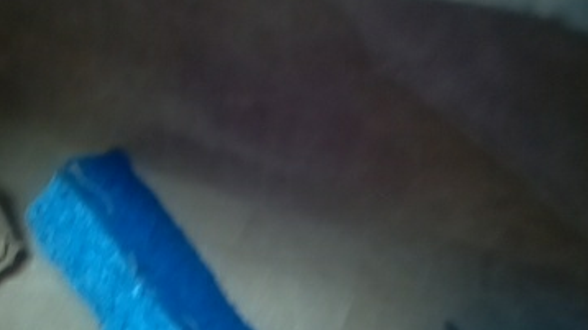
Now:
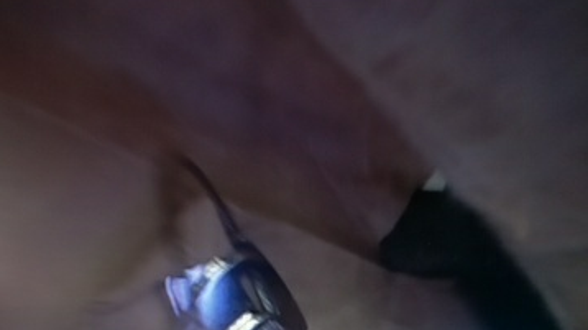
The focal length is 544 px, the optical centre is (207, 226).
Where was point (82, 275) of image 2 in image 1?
out of view
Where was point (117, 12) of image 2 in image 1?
[367, 202]
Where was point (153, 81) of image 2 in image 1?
[398, 248]
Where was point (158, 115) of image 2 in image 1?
[404, 273]
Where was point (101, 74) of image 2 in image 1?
[359, 248]
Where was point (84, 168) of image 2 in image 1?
[354, 318]
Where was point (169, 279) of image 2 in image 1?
out of view
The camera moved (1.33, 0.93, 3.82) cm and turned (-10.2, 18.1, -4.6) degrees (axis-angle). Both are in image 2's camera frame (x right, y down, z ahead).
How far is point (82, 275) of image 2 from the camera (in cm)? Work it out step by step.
Match in image 1: out of view, so can't triangulate
Depth by eye ≈ 9.1 cm
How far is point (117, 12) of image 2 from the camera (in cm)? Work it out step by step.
Match in image 1: (367, 202)
Lens distortion: small
Without the rotation = (367, 202) rotated by (10.2, -18.1, 4.6) degrees = (197, 111)
Disparity in y = 111 - 12 = 99 px
Pixels from centre = 111 - 226 = -115 px
Depth = (focal length × move down - pixels from centre × move ahead) / disparity = (544 × 0.93 - (-115) × 3.82) / 99 = (505.92 - (-439.3)) / 99 = 945.22 / 99 = 9.5 cm
